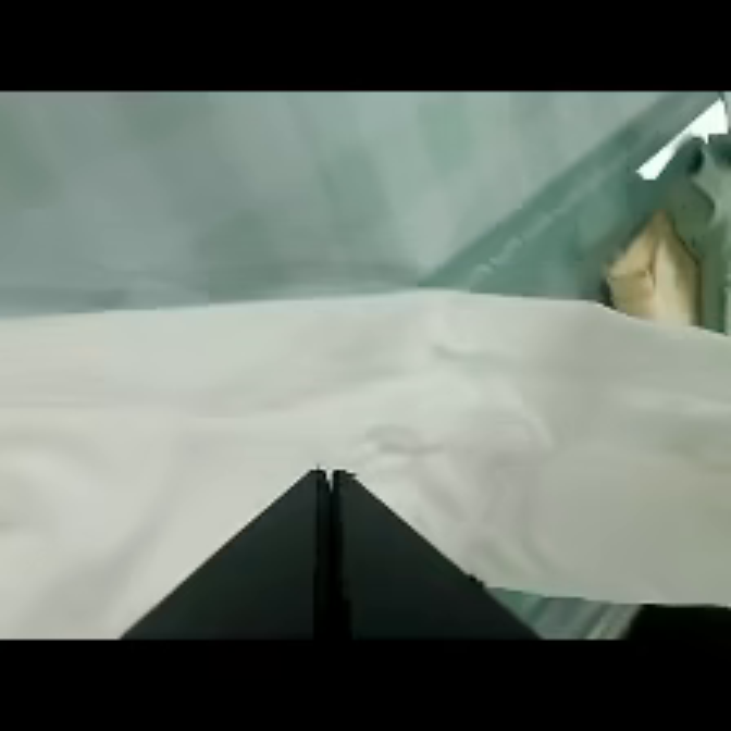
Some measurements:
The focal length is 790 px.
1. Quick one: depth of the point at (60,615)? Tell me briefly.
Roughly 33.4 centimeters from the viewpoint.
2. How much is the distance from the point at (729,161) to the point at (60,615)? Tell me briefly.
The distance is about 57.9 centimeters.
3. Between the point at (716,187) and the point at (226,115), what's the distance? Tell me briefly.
Roughly 43.2 centimeters.
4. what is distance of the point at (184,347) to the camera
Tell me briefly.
34.6 centimeters.
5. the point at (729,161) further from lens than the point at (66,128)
Yep
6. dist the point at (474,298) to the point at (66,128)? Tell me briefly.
Looks like 25.4 centimeters.
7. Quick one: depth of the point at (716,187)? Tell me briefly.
It's 60.2 centimeters away.
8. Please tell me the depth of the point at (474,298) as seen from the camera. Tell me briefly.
Around 46.4 centimeters.
